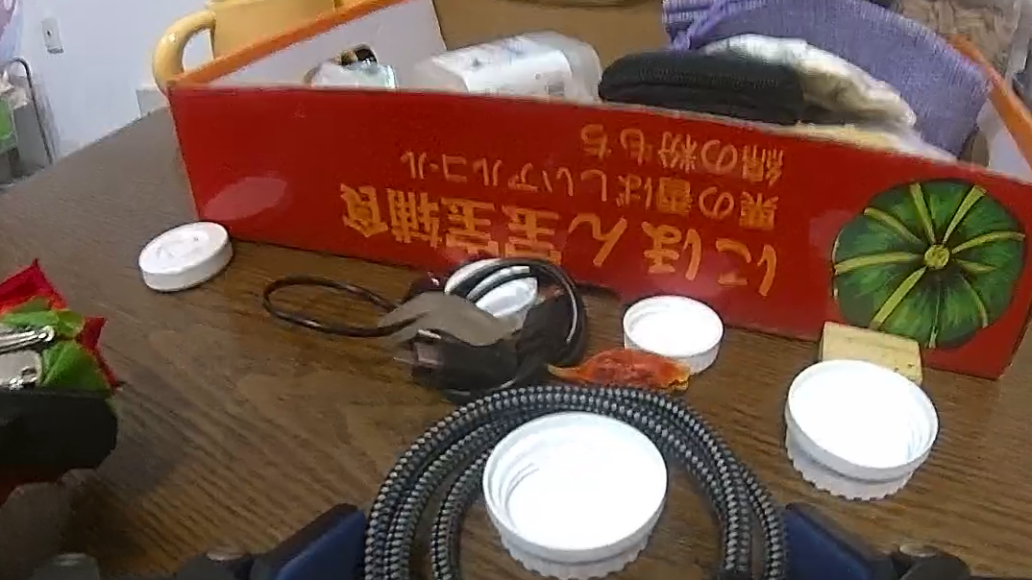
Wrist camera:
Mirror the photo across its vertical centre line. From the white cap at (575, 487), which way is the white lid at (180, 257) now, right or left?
Right.
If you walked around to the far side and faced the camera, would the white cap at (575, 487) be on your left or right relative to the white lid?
Left.
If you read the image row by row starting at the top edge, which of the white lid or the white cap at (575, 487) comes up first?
The white lid.
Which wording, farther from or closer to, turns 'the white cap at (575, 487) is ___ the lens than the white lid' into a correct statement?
Closer to.
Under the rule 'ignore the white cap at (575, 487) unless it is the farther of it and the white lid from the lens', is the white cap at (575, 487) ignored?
Yes.
